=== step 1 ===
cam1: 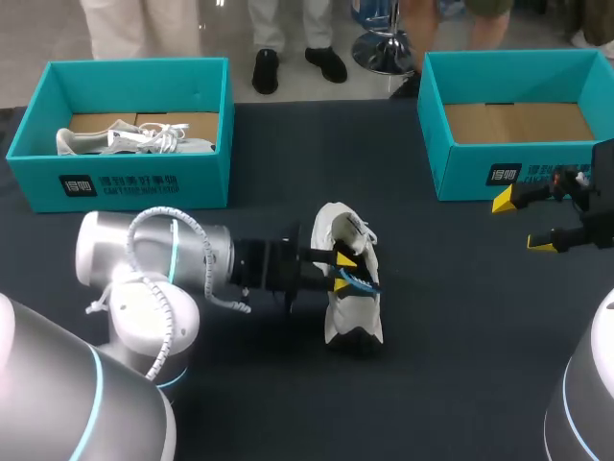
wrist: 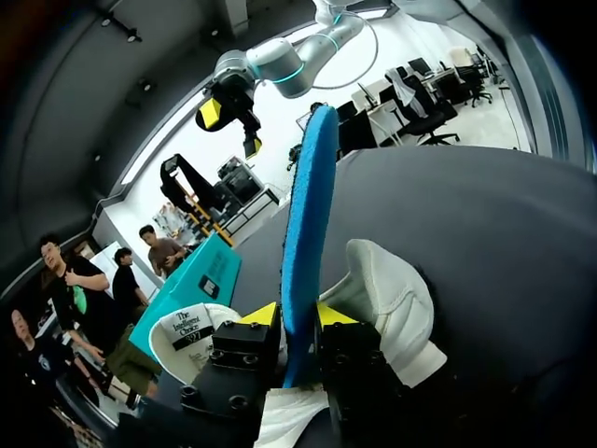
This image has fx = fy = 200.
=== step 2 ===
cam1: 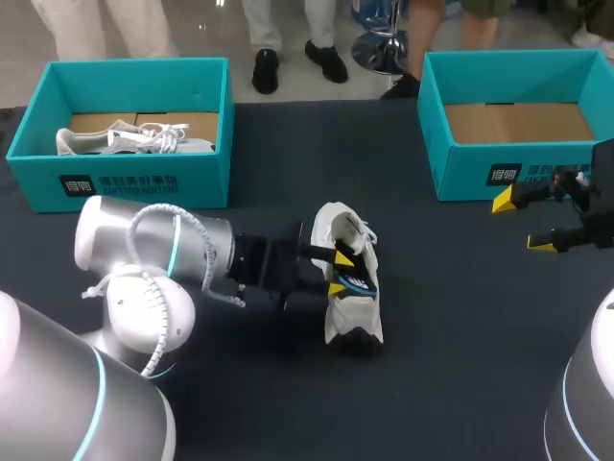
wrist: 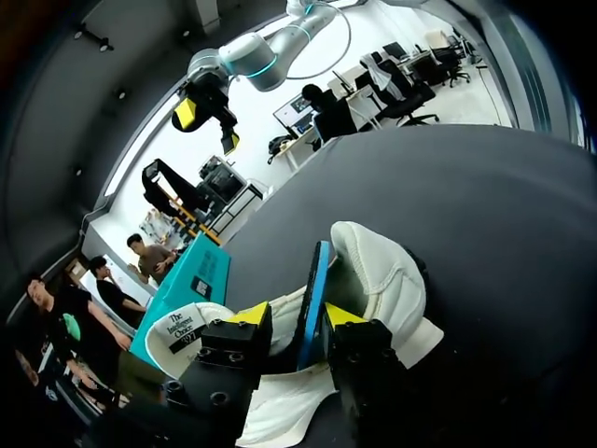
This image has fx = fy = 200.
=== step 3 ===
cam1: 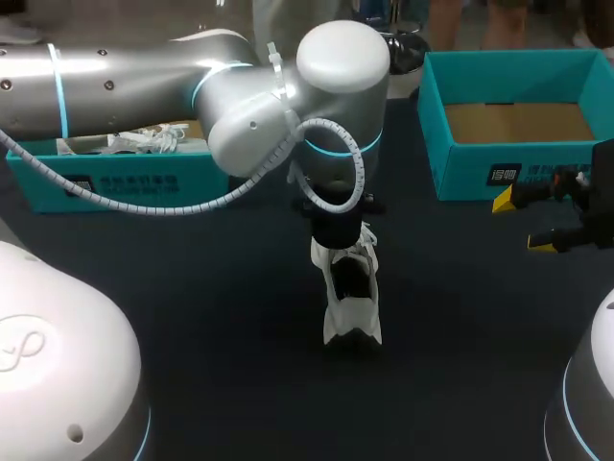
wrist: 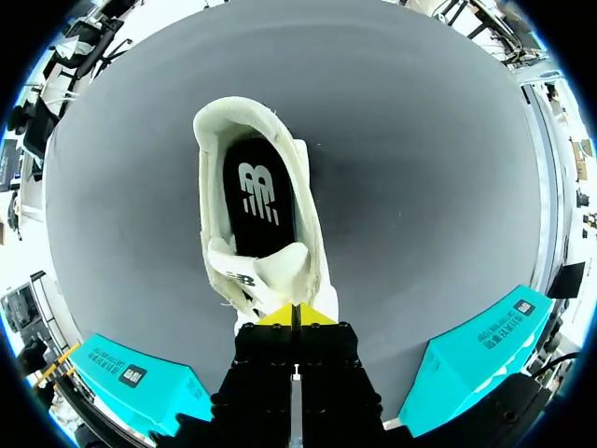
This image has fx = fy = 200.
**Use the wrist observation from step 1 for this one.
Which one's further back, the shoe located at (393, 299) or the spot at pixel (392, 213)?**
The spot at pixel (392, 213)

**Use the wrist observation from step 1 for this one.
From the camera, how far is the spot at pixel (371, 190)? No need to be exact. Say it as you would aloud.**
Forty-three centimetres

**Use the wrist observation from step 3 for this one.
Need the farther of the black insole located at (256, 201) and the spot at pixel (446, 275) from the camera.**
The spot at pixel (446, 275)

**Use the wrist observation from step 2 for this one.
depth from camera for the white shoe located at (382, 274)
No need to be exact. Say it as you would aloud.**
Nine centimetres

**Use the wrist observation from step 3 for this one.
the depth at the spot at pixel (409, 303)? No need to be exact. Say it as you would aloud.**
Twenty-three centimetres

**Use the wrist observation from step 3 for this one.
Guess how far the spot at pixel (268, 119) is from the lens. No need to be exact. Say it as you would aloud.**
Nine centimetres

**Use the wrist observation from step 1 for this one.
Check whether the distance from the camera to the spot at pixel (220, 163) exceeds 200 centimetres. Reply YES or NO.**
YES

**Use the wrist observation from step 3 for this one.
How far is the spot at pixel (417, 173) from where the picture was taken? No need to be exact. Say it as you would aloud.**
Twenty centimetres

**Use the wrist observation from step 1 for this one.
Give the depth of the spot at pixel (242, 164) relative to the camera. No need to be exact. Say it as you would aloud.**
Two hundred forty-seven centimetres

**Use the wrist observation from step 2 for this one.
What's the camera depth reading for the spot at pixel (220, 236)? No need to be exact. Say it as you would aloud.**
Three hundred four centimetres

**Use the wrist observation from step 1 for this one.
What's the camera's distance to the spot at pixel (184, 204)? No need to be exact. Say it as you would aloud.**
Two hundred fourteen centimetres

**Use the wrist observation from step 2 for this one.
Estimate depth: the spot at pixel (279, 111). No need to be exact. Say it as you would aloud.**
Two hundred sixty centimetres

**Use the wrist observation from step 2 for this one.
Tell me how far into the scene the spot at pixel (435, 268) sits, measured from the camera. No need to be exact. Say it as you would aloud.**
Sixteen centimetres

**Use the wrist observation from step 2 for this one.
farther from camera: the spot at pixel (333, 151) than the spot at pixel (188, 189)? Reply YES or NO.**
NO

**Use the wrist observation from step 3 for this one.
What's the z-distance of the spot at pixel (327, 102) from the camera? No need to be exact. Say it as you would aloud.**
Nineteen centimetres

